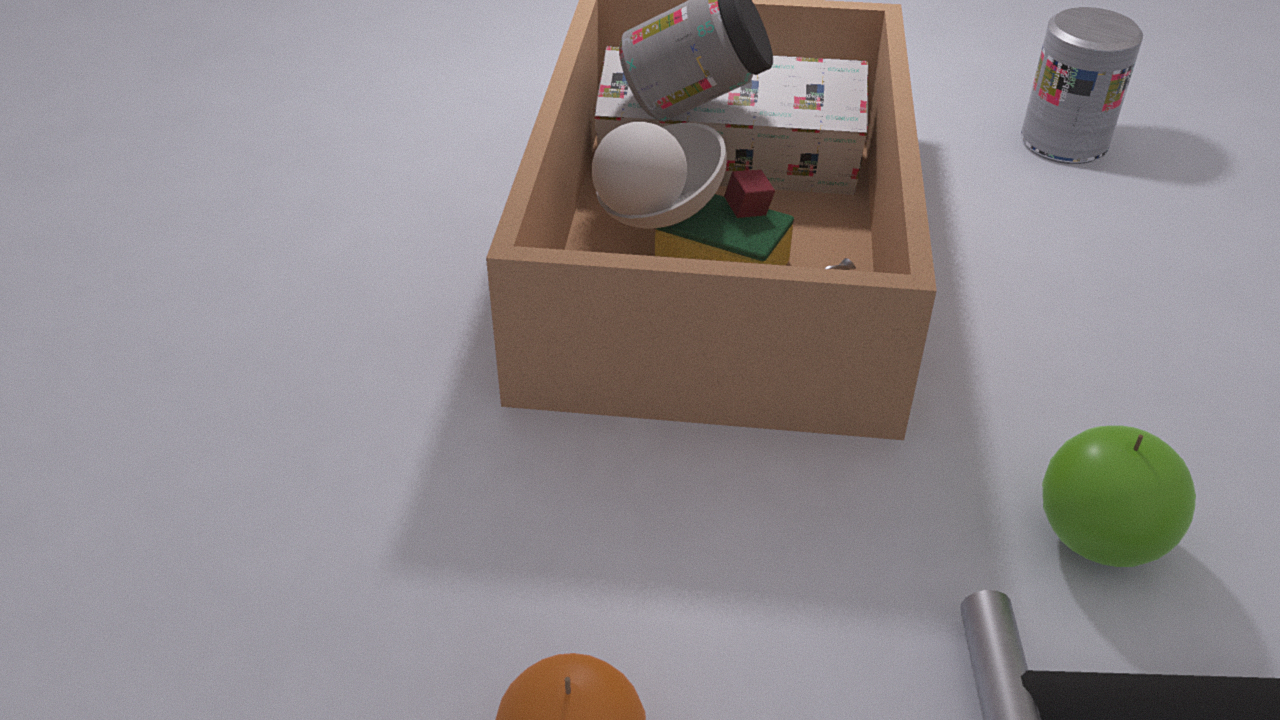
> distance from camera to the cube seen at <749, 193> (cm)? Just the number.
82.9
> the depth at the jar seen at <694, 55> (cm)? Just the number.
82.7
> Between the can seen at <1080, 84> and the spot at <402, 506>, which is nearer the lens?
spot at <402, 506>
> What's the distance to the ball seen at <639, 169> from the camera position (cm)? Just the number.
78.8
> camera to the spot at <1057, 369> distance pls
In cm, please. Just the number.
79.4
